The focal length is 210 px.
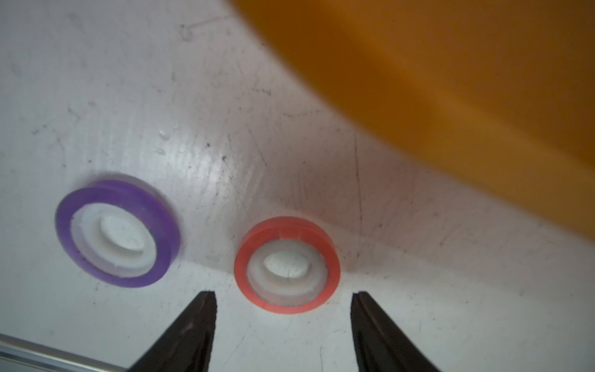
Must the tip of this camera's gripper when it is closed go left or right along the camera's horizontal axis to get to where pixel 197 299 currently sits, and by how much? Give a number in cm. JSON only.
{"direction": "left", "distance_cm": 3.9}

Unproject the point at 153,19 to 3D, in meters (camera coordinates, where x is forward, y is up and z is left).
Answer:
(0.071, 0.053, 0.047)

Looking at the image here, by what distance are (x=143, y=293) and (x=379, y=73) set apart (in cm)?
15.4

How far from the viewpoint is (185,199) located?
96 millimetres

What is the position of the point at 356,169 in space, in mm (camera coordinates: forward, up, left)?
(89, 7, -28)

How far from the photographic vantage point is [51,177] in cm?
9.3

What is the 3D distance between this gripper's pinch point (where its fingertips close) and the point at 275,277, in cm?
1.9

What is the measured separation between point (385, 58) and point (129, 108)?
98mm

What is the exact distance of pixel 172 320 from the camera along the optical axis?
12.6cm

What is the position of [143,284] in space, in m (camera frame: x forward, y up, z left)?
(0.111, -0.049, 0.077)

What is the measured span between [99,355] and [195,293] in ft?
0.302

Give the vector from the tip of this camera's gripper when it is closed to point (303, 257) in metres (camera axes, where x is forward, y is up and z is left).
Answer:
(0.012, 0.017, -0.006)

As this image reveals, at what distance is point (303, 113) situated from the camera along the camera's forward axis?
81 millimetres

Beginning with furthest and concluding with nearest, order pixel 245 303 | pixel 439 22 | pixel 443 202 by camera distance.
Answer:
pixel 245 303
pixel 443 202
pixel 439 22

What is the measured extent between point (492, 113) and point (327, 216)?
73 millimetres

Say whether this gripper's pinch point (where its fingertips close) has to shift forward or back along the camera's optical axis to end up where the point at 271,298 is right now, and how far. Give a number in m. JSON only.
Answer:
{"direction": "forward", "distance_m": 0.018}

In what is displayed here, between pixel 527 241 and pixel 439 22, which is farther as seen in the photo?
pixel 527 241

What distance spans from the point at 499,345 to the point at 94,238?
0.238 metres

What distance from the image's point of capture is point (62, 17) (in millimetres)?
71

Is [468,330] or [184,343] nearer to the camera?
[184,343]

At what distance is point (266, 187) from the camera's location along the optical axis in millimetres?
93

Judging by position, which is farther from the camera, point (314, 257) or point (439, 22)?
point (314, 257)

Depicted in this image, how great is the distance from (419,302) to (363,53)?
122mm

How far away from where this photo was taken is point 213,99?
0.080 metres

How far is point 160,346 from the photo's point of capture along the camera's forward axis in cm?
6.7

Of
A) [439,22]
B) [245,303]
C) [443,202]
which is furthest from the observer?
[245,303]

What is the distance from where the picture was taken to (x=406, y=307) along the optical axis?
119 mm
